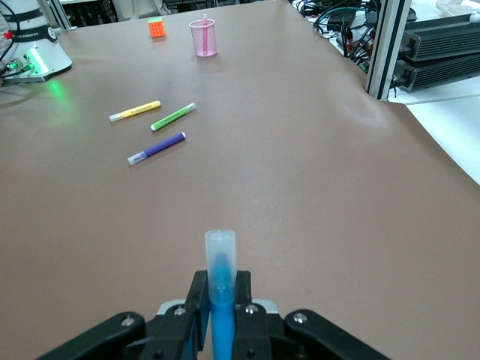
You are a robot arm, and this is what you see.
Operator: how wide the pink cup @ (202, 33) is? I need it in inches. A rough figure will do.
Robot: 3
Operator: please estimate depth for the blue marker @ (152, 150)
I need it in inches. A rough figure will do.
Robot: 24
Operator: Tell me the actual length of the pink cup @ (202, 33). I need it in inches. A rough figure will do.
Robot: 5
